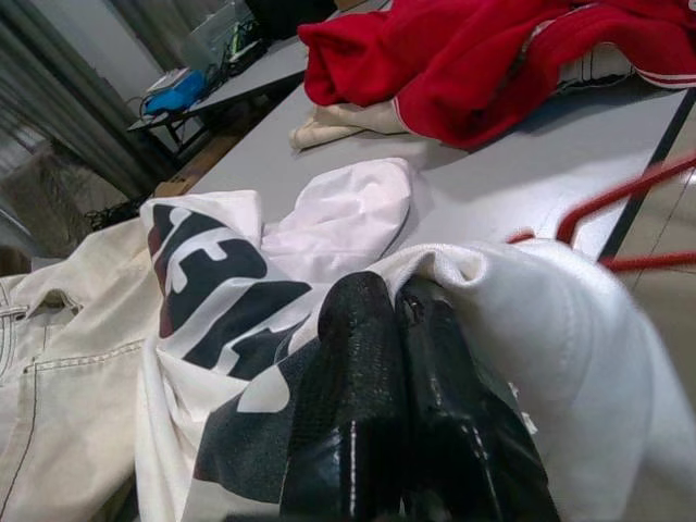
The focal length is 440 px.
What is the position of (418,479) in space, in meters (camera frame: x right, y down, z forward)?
(0.009, 0.030, 0.061)

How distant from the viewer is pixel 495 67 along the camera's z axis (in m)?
0.33

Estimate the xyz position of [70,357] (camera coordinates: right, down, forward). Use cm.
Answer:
(-20.8, 7.3, 32.7)

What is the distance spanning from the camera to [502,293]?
0.09 meters

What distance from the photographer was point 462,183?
0.36 m

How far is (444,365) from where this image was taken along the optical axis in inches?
2.49

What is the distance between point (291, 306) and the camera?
0.26m

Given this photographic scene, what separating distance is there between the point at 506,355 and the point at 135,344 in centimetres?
31.7

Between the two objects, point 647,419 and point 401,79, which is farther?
point 401,79

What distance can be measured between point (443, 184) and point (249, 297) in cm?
19.5

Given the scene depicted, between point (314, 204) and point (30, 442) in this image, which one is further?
point (314, 204)

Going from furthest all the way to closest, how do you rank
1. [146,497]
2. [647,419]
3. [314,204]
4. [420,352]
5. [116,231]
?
[116,231]
[314,204]
[146,497]
[647,419]
[420,352]

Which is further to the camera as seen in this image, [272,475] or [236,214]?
[236,214]

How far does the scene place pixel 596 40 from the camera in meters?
0.29

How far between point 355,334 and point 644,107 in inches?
13.21

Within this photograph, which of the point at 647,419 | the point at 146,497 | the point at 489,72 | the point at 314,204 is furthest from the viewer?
the point at 314,204

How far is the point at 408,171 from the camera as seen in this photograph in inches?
15.48

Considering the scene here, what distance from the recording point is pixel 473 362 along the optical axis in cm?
6.6

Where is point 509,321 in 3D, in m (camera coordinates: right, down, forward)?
(0.031, 0.012, 0.088)

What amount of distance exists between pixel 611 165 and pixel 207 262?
0.887 feet

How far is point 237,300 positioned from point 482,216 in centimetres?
18.3

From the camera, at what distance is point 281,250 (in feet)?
1.13

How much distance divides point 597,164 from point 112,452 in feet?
1.19
